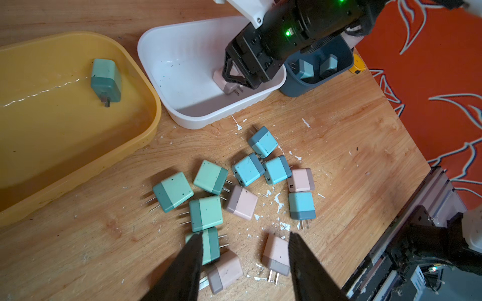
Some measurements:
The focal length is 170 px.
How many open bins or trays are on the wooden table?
There are three open bins or trays on the table.
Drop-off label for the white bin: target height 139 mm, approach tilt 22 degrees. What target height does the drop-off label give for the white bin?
139 mm
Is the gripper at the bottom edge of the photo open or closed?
It is open.
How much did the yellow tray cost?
Can't tell from the photo.
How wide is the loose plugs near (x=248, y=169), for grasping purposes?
5.0 cm, roughly.
